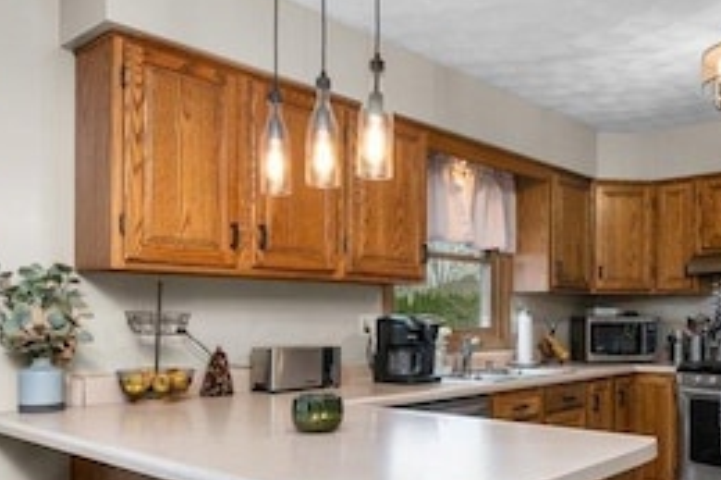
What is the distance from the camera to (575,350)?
5.05 m

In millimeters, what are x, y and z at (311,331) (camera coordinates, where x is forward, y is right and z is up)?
(3543, -194, -448)

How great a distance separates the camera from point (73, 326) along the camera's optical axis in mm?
2665

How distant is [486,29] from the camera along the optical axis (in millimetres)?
3329

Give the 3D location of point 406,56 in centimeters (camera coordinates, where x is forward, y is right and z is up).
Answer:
(368, 27, 88)

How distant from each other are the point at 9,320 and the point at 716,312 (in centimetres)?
413

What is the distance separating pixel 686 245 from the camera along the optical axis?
15.2 feet

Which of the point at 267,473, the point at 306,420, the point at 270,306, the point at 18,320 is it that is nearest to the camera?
the point at 267,473

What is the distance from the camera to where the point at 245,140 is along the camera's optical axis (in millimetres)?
2999

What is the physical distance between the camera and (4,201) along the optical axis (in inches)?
107

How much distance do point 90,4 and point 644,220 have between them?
11.9 feet

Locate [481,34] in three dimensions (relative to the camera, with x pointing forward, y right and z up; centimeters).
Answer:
(340, 59, 93)

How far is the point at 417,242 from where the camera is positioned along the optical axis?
366cm

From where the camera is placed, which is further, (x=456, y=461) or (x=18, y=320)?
(x=18, y=320)

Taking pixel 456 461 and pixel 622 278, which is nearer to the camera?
pixel 456 461

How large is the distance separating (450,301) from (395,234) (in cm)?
111

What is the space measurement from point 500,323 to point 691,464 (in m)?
1.50

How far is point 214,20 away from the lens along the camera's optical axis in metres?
2.91

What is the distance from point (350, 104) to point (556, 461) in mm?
2210

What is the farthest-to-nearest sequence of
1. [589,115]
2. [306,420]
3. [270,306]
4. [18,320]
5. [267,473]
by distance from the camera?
1. [589,115]
2. [270,306]
3. [18,320]
4. [306,420]
5. [267,473]

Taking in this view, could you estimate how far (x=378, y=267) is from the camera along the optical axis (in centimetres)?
346

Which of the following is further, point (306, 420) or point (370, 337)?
point (370, 337)

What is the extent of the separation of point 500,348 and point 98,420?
290 cm
